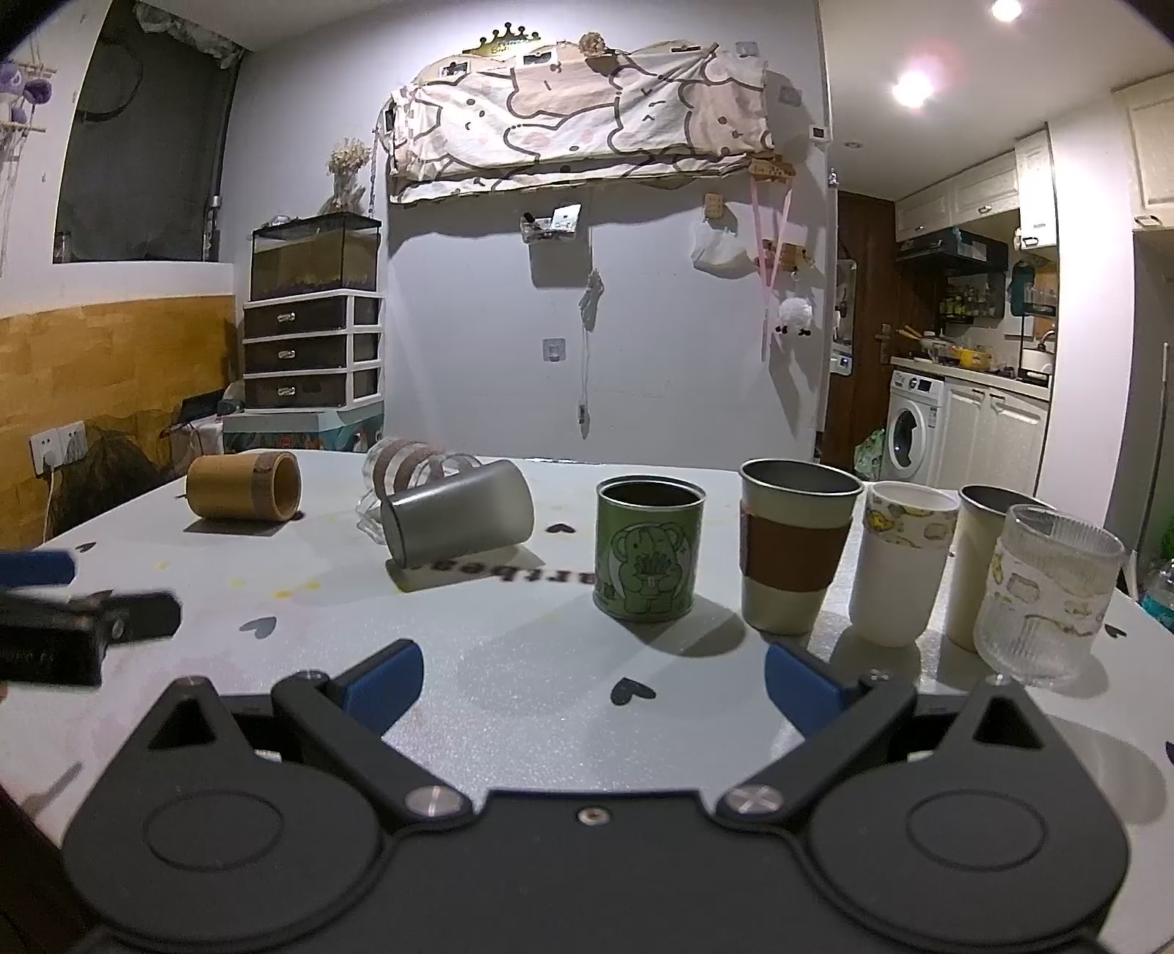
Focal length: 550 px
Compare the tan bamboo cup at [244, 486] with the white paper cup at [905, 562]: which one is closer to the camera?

the white paper cup

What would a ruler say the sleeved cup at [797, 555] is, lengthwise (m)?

0.117 m

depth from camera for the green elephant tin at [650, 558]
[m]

0.341 m

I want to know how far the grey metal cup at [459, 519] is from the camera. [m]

0.411 m

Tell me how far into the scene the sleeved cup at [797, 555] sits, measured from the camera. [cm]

31.3 cm

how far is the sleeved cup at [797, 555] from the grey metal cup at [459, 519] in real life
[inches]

9.7 in

